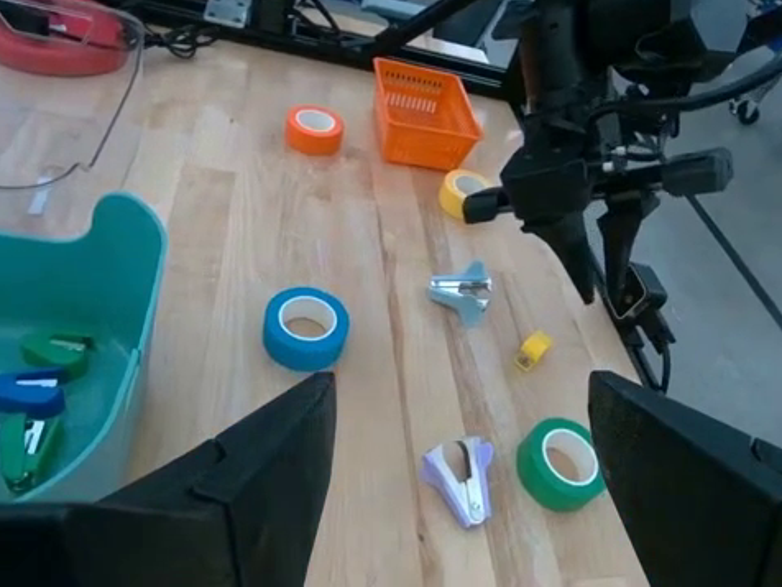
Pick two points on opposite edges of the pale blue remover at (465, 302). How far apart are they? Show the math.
Physical size ≈ 4.6 cm
Edge pixels: (456, 274), (472, 324)
Size in the image = √((472 - 456)² + (324 - 274)²) = 52 px
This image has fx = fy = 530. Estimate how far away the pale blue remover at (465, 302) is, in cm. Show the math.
Depth = focal length · physical size / size in the image = 530 · 4.6 / 52 = 46.9 cm
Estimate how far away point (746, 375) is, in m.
1.805
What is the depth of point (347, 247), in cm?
48.7
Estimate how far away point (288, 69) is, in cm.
67.3
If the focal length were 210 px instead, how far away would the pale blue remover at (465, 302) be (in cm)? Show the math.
Depth = focal length · physical size / size in the image = 210 · 4.6 / 52 = 18.6 cm
